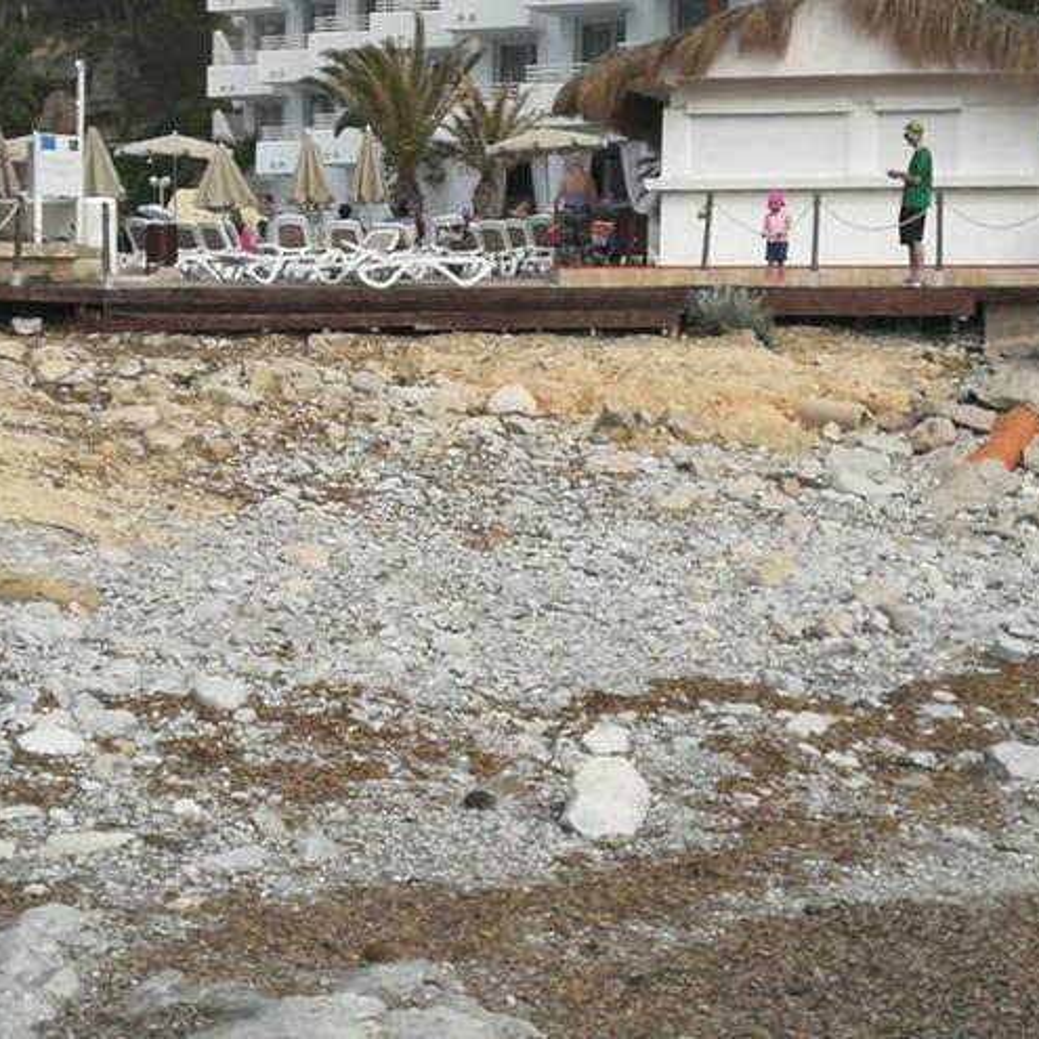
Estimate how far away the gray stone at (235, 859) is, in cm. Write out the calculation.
Edges: (204, 867), (268, 853)
Real size ~ 23.8 cm
Size in pixels = sqrt((268 - 204)**2 + (867 - 853)**2) = 66 px
Focal length ~ 2260 px
Distance = focal length * real size / size in pixels = 2260 * 23.8 / 66 = 815.0 cm
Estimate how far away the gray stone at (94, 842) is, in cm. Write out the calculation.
Edges: (41, 848), (135, 837)
Real size ~ 34.5 cm
Size in pixels = sqrt((135 - 41)**2 + (848 - 837)**2) = 95 px
Distance = focal length * real size / size in pixels = 2260 * 34.5 / 95 = 820.7 cm
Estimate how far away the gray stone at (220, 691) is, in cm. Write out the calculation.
Edges: (192, 693), (248, 693)
Real size ~ 24.9 cm
Size in pixels = 248 - 192 = 56 px
Distance = focal length * real size / size in pixels = 2260 * 24.9 / 56 = 1004.9 cm
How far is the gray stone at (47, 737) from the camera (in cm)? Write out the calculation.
Edges: (15, 740), (86, 740)
Real size ~ 29.0 cm
Size in pixels = 86 - 15 = 71 px
Distance = focal length * real size / size in pixels = 2260 * 29.0 / 71 = 923.1 cm
